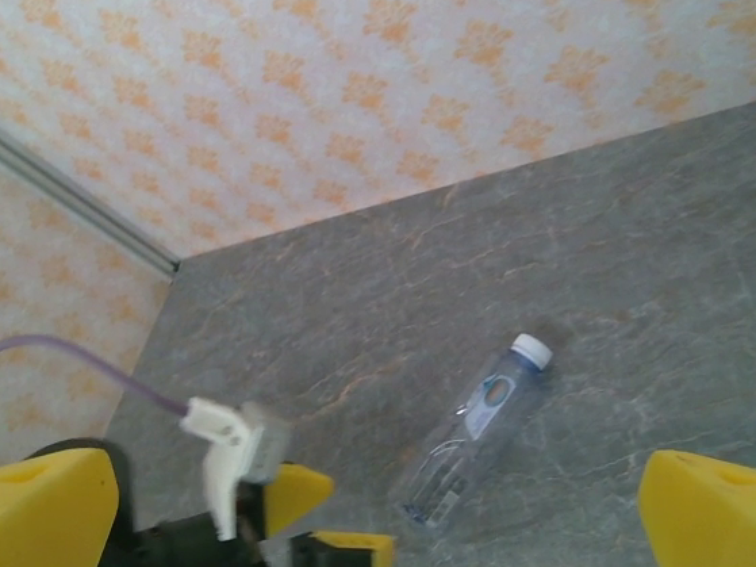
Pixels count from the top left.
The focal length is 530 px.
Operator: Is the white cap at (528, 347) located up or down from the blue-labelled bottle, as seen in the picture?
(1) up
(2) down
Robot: (1)
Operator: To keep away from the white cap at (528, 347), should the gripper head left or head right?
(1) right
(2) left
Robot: (2)
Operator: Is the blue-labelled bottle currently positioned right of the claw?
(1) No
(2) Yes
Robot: (2)
